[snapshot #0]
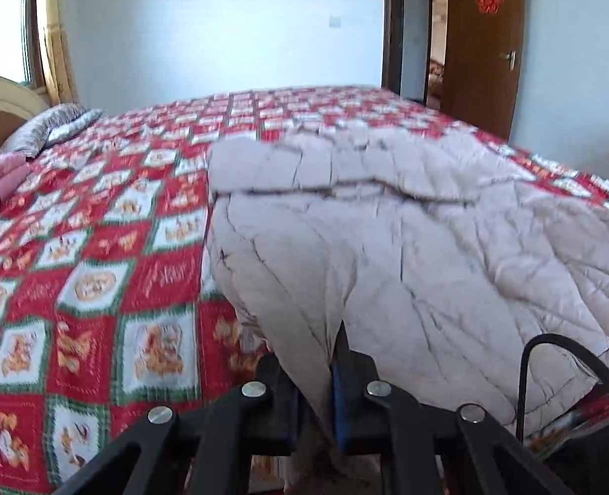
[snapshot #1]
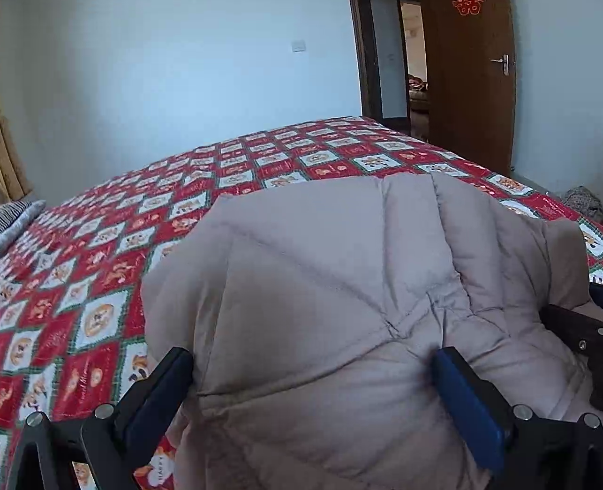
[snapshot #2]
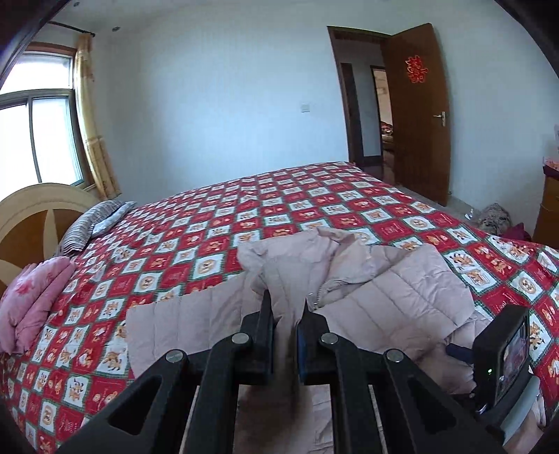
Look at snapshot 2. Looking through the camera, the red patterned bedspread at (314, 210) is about 71.0 cm away.
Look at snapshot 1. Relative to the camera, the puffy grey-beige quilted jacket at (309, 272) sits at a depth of 11.2 cm.
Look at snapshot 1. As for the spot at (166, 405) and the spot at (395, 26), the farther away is the spot at (395, 26).
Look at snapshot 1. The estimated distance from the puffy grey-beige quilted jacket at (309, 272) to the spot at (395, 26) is 450.2 cm.
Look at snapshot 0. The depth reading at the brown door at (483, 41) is 186.7 cm.
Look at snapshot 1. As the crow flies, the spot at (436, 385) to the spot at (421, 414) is 1.3 cm.
